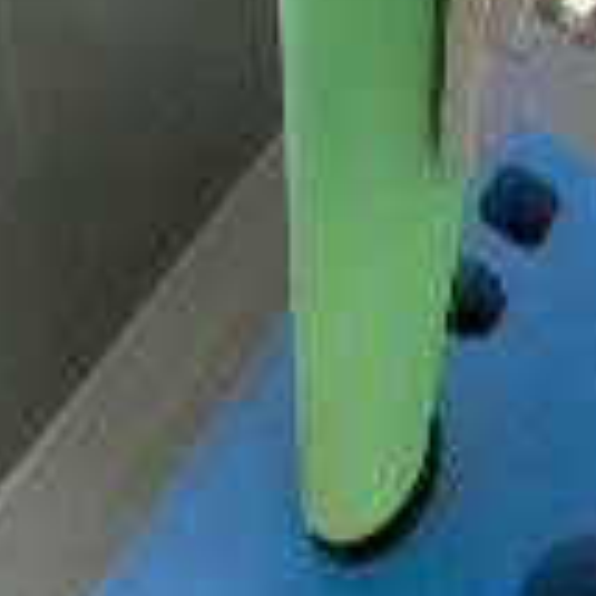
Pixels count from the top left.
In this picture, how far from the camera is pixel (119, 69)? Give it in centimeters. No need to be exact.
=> around 30 cm
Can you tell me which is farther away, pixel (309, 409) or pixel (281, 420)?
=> pixel (281, 420)
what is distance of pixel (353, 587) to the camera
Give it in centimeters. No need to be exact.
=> around 22 cm
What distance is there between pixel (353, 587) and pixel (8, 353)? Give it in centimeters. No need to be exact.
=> around 13 cm
